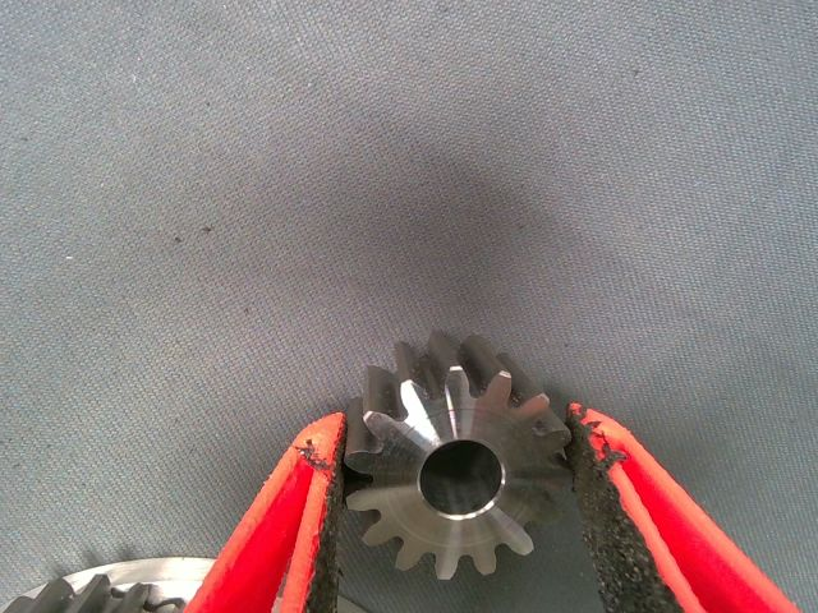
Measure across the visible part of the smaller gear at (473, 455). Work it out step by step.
Physical size ≈ 3.9 cm
Opposite edges: (345, 455), (561, 455)
Size in the image = 561 - 345 = 216 px
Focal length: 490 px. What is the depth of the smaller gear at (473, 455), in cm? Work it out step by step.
Depth = focal length * physical size / size in the image = 490 * 3.9 / 216 = 8.8 cm
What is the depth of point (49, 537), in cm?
10.7
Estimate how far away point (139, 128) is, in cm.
9.7
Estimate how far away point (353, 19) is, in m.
0.098
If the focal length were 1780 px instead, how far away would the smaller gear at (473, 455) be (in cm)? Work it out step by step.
Depth = focal length * physical size / size in the image = 1780 * 3.9 / 216 = 32.1 cm
